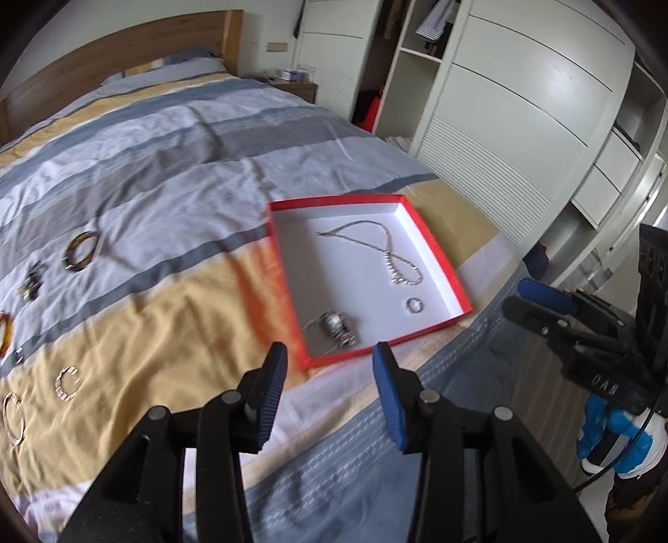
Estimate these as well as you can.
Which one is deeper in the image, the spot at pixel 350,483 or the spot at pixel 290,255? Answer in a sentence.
Out of the spot at pixel 290,255 and the spot at pixel 350,483, the one further from the camera is the spot at pixel 290,255.
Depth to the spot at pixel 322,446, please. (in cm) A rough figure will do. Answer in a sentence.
From where the picture was taken, the spot at pixel 322,446 is about 20 cm away.
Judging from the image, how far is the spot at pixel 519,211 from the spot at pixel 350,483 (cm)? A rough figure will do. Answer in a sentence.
Measured point to point, the spot at pixel 519,211 and the spot at pixel 350,483 are 115 cm apart.
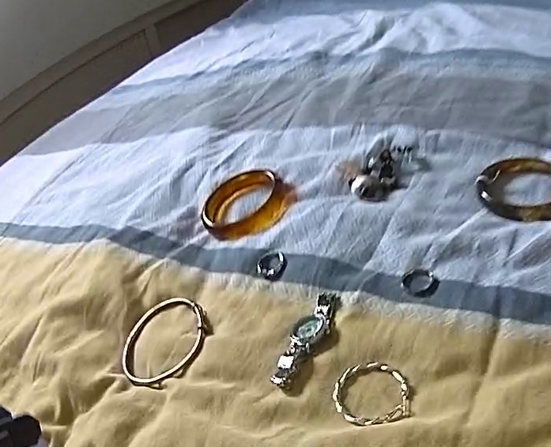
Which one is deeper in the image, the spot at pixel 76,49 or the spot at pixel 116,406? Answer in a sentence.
Out of the spot at pixel 116,406 and the spot at pixel 76,49, the one further from the camera is the spot at pixel 76,49.
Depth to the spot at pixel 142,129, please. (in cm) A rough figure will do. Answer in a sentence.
From where the picture was taken, the spot at pixel 142,129 is about 70 cm away.
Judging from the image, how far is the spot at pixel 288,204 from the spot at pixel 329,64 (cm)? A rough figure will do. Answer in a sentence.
Measured point to point, the spot at pixel 288,204 and the spot at pixel 329,64 are 37 cm apart.
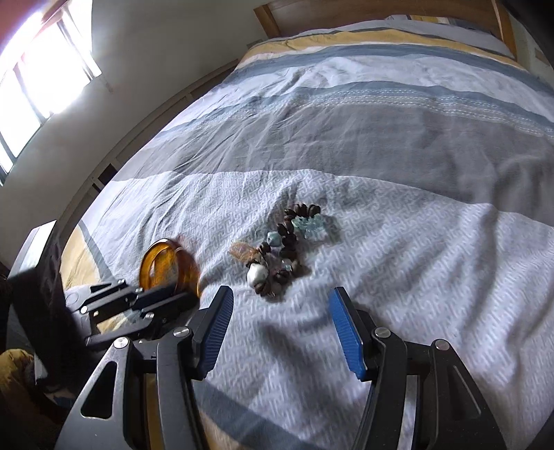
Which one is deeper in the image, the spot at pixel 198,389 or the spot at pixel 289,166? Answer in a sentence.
Out of the spot at pixel 289,166 and the spot at pixel 198,389, the one further from the camera is the spot at pixel 289,166.
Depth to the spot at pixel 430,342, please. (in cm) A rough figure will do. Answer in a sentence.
From where the picture was taken, the spot at pixel 430,342 is about 8 cm away.
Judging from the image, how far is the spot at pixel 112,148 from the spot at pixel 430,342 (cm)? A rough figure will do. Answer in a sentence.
Measured point to point, the spot at pixel 112,148 and the spot at pixel 430,342 are 157 cm apart.
